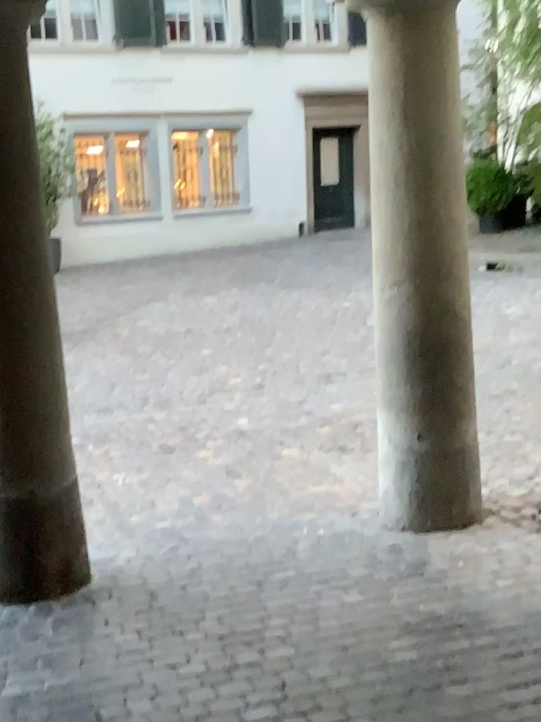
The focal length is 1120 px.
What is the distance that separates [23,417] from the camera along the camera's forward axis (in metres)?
4.04

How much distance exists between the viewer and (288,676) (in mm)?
3382

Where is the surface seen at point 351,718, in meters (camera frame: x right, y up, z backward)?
(0.22, -0.98, -3.09)

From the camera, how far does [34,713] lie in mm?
3204

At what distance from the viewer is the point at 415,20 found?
4.36 m

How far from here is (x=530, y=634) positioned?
3.62 m

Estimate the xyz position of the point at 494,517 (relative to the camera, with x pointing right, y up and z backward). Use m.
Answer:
(0.96, -0.67, -4.90)

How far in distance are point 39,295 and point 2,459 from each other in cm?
61

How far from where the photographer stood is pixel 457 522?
4.71m

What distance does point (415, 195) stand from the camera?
4.51m

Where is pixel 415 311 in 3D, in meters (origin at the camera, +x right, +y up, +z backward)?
(0.57, 0.19, -4.57)

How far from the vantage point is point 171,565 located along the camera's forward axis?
4.51 m

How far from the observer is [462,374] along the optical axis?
466 cm
